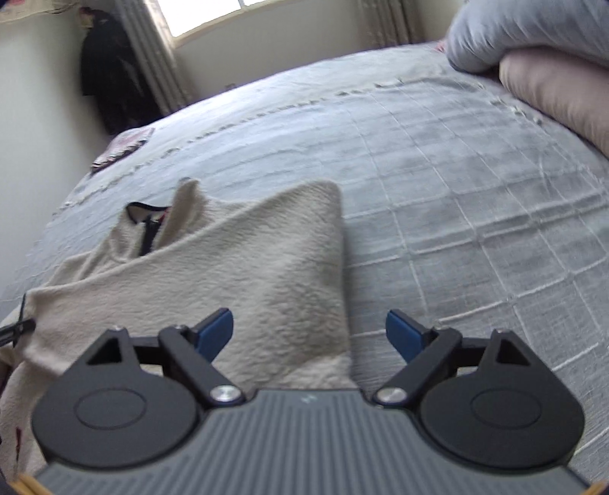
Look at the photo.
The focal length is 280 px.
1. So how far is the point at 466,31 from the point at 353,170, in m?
0.554 m
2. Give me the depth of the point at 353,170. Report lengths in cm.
35.8 cm
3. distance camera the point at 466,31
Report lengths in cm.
45.9 cm
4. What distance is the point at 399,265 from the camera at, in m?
0.232 m
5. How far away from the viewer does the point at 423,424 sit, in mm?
45 mm
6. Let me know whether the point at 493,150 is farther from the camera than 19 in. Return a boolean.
false
